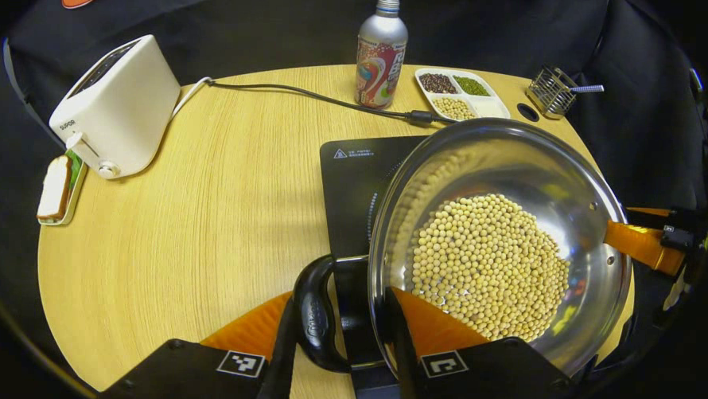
1. In this photo, does the bottle seen at 381,56 lie less than 400 millimeters from the point the shot was taken from? Return JSON.
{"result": true}
2. In this photo, does the steel pot seen at 503,159 lie less than 100 millimeters from the point the shot was taken from? Return JSON.
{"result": false}
3. In this photo, does the round wooden table seen at 217,215 lie less than 200 millimeters from the point the shot was taken from? Return JSON.
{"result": false}
4. In this photo, does the spot at 451,152 lie less than 82 millimeters from the point the shot was taken from? Return JSON.
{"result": false}
5. In this photo, does the black induction cooktop seen at 352,175 lie less than 100 millimeters from the point the shot was taken from? Return JSON.
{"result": false}
6. In this photo, does the spot at 447,256 lie less than 92 millimeters from the point the shot was taken from? Return JSON.
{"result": false}
